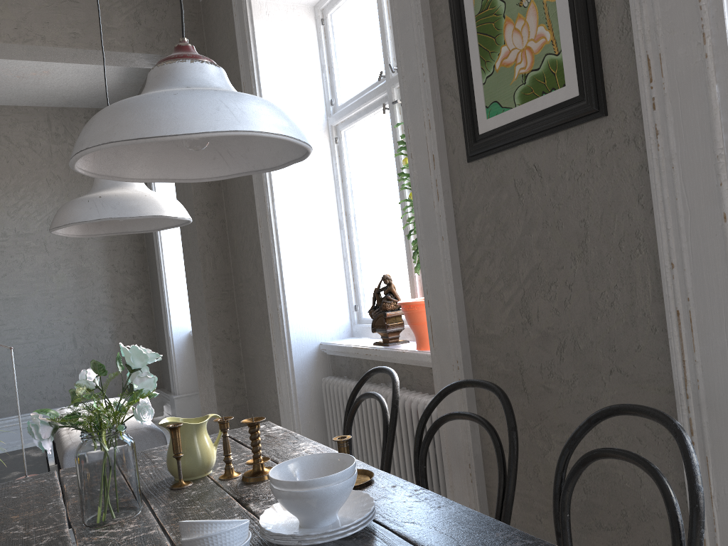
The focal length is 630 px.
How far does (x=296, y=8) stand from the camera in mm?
3467

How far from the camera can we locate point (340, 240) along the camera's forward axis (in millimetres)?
3519

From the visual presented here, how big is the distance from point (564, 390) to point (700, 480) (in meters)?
0.60

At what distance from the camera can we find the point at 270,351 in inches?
143

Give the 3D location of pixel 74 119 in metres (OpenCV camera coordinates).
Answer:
(-3.25, -1.58, 6.47)

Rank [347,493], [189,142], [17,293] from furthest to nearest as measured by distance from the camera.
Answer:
[17,293]
[347,493]
[189,142]

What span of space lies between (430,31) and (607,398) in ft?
4.04

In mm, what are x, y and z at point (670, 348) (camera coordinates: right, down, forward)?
(591, 159, 1335)

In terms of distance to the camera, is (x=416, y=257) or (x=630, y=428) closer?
(x=630, y=428)

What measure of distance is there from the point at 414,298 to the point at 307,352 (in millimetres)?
898

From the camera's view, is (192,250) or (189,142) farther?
(192,250)

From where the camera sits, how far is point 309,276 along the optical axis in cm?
341

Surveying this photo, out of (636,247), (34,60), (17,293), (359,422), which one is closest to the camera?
(636,247)

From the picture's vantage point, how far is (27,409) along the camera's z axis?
6.11 metres

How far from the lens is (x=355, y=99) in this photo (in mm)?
3287

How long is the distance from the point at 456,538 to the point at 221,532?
16.9 inches

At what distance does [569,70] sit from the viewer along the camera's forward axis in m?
1.52

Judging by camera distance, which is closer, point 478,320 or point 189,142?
point 189,142

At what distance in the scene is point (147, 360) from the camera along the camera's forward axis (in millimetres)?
1562

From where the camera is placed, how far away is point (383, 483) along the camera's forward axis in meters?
1.54

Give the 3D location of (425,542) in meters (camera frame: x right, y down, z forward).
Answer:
(0.06, 0.50, 1.18)

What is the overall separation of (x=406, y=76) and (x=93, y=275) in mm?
5405

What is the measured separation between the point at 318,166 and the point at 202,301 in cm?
127
